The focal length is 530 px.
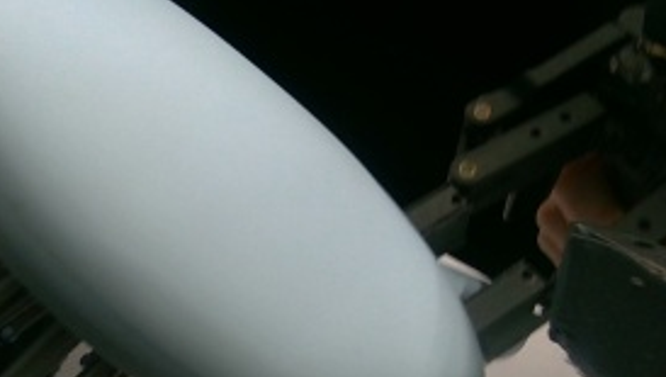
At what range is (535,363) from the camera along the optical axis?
0.460 metres

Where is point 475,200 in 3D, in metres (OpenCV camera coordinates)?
(0.041, 0.004, 0.160)

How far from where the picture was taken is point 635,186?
0.548ft

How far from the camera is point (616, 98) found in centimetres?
15.9

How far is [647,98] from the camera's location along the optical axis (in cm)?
15.1

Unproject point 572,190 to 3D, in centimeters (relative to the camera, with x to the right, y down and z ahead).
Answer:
(7.8, 0.1, 18.4)

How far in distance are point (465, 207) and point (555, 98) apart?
0.148 feet

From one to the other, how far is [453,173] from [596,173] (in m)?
0.057

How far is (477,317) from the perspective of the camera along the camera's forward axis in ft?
0.440

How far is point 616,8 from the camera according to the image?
42.91 inches

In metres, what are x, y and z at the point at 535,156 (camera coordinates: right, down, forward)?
(0.058, -0.009, 0.162)

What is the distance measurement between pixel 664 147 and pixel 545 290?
5.3 cm

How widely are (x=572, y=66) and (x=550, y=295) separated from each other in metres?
0.068

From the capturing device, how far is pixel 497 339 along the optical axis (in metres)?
0.139

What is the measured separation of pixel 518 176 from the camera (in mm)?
164

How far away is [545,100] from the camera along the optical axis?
0.553 ft

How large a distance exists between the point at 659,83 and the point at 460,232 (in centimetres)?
6.3
